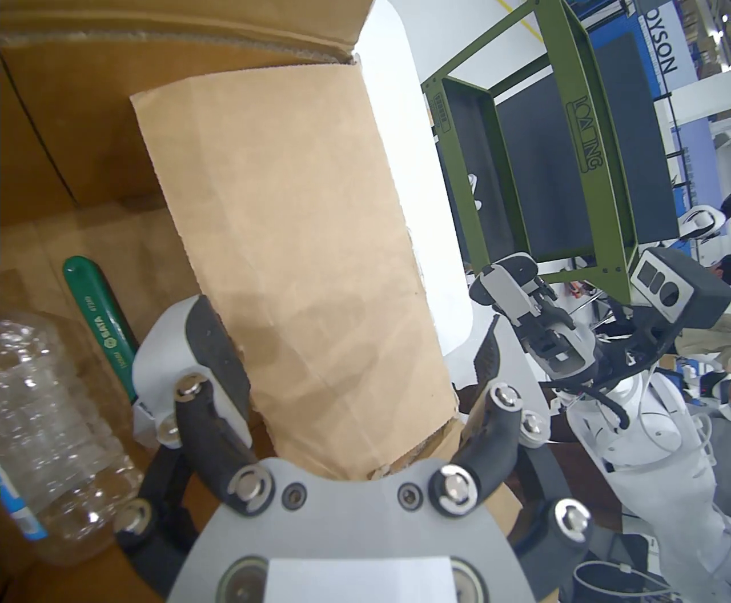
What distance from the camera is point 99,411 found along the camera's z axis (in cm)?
18.8

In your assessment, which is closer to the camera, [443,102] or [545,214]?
[443,102]

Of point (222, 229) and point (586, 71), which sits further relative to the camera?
point (586, 71)

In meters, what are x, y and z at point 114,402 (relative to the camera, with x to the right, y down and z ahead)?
(-0.182, 0.074, 0.195)

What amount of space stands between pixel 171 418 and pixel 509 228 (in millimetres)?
1200

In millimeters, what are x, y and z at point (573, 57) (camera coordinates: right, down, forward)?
(476, -538, 534)

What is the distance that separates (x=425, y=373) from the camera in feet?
0.554

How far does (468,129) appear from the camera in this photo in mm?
896

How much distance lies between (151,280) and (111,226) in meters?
0.050

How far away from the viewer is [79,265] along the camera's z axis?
0.183 m

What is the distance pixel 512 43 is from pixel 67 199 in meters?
3.745

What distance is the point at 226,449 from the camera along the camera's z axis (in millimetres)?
67

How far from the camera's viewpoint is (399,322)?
16.3 cm

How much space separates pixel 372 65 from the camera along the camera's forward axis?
389mm

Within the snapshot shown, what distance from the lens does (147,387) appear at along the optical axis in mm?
82

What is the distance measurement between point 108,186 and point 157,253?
58 mm

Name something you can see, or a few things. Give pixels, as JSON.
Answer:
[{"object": "clear plastic bottle", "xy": [52, 444]}]

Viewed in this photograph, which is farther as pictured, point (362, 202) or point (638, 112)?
point (638, 112)
